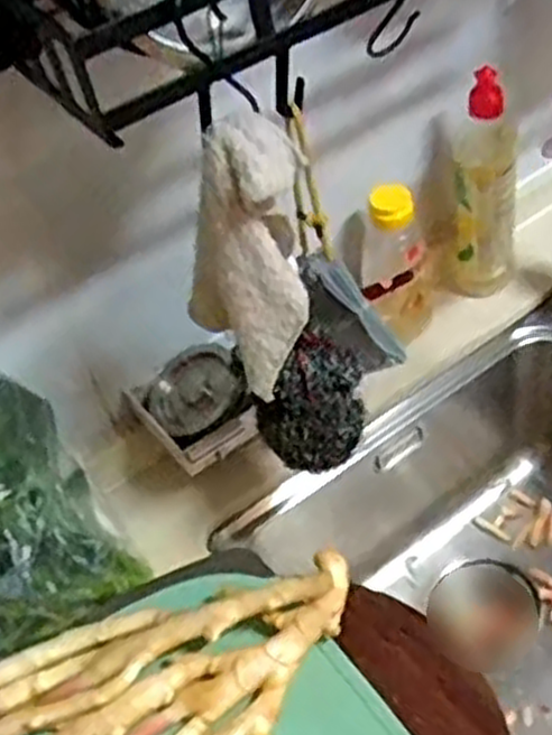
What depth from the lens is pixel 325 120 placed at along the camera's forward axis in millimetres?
809

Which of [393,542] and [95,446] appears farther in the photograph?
[393,542]

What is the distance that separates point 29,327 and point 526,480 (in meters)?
0.55

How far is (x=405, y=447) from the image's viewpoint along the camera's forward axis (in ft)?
2.80

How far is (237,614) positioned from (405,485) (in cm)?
41.7

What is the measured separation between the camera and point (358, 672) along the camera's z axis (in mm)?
589

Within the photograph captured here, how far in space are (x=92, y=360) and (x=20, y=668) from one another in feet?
0.87

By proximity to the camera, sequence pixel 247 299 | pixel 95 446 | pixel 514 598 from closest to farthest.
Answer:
pixel 247 299 → pixel 95 446 → pixel 514 598

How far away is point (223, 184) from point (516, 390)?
0.53m

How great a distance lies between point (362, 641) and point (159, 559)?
20.7cm

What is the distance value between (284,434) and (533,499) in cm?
43.9

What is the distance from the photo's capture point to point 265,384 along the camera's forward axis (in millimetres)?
592

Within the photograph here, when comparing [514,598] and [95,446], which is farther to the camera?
[514,598]

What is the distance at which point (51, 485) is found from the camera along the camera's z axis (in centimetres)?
65.5

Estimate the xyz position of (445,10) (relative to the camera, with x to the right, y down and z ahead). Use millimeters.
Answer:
(149, -303, 799)

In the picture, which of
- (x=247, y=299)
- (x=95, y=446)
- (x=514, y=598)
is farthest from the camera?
(x=514, y=598)

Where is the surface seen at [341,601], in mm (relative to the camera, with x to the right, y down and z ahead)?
(45, 163, 602)

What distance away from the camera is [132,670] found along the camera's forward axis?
59.5 cm

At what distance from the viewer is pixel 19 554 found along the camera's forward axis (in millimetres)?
617

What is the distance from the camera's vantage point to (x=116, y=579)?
26.56 inches

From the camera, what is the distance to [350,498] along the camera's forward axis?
961 millimetres

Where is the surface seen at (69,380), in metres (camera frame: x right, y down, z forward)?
(-0.170, 0.014, 0.772)
